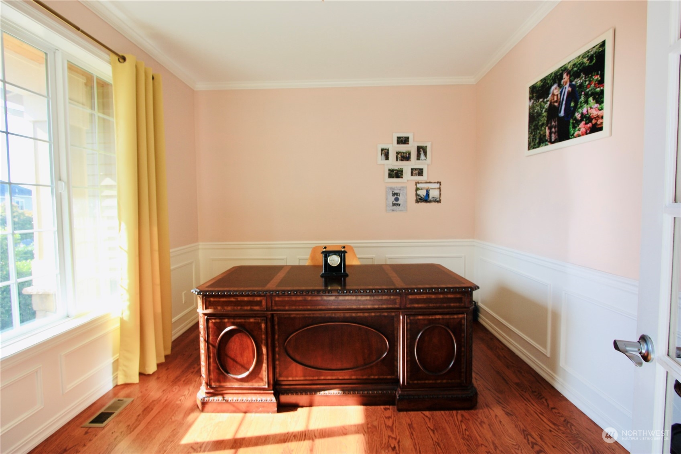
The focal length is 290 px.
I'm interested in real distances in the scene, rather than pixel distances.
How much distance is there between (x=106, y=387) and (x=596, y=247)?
3.66 m

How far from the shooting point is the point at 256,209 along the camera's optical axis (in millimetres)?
3717

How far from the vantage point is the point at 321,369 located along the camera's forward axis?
202 cm

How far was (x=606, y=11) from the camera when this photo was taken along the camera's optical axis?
5.83 feet

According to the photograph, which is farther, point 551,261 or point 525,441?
point 551,261

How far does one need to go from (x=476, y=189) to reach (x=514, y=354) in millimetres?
1872

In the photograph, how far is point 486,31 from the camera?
262 cm

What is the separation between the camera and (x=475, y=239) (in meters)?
3.66

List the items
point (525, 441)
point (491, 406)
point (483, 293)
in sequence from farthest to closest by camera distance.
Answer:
point (483, 293), point (491, 406), point (525, 441)

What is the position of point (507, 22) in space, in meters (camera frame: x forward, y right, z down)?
(2.49, 1.42, -1.74)

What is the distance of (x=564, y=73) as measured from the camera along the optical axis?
2.12 metres

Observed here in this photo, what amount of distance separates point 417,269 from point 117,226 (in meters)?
2.50

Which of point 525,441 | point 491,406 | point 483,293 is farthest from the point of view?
point 483,293

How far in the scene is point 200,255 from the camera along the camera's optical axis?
373cm

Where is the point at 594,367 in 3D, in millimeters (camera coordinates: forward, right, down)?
(1914, 1661, 914)

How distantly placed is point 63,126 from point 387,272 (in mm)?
2604

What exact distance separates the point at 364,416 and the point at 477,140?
3.21m

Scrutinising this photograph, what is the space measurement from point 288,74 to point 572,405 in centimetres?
398

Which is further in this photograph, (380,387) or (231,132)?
(231,132)

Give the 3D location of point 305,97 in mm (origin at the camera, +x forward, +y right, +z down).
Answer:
(3619, -426, -1595)

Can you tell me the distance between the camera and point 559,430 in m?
1.81

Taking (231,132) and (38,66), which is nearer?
(38,66)

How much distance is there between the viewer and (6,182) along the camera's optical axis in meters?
1.75
